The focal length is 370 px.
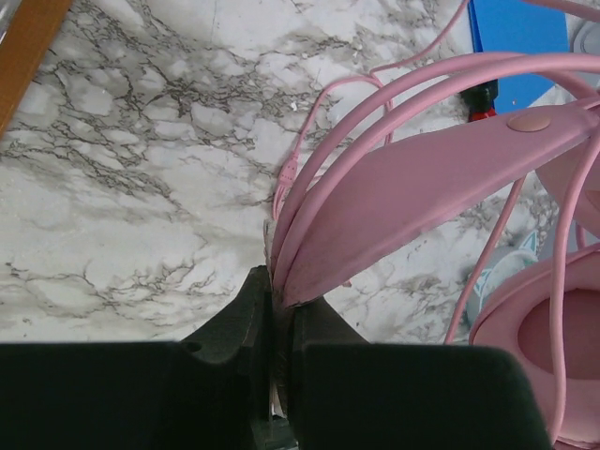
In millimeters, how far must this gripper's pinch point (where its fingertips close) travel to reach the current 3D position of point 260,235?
249

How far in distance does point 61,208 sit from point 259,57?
0.689 feet

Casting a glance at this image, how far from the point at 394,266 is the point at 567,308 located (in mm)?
328

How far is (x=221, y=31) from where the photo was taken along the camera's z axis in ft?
1.000

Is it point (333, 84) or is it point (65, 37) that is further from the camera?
point (333, 84)

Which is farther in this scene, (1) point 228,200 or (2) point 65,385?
(1) point 228,200

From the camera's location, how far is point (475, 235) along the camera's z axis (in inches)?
23.97

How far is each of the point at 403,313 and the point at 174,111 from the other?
447 millimetres

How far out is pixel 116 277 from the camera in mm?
333

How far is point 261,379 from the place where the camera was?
0.080 m

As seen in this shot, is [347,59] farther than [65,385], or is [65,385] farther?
[347,59]

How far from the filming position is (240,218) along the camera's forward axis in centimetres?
37.6

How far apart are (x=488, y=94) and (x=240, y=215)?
33.4cm

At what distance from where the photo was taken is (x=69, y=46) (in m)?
0.259

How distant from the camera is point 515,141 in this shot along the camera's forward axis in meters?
0.115

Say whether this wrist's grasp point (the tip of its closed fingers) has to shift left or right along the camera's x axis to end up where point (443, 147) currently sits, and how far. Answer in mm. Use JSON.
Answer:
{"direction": "right", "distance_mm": 54}

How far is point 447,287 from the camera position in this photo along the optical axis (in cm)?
62.2

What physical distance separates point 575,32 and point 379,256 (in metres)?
0.665

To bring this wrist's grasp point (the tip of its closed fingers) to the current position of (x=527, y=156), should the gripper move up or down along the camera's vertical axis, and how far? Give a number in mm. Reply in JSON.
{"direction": "up", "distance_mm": 41}

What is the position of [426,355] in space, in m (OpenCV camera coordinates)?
(0.011, 0.011, 0.033)

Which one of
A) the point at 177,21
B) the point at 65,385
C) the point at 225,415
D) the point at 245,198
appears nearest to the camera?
the point at 65,385

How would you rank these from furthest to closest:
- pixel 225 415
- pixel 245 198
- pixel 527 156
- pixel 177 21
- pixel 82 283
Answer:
pixel 245 198 > pixel 82 283 > pixel 177 21 > pixel 527 156 > pixel 225 415

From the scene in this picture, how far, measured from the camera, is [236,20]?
308mm

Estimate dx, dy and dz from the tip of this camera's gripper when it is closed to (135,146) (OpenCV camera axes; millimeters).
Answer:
(-132, -87, 154)

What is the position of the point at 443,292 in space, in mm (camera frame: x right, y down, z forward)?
(238, 108, 621)

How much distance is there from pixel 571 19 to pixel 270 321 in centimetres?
68.1

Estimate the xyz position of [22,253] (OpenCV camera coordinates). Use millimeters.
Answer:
(-223, 19, 289)
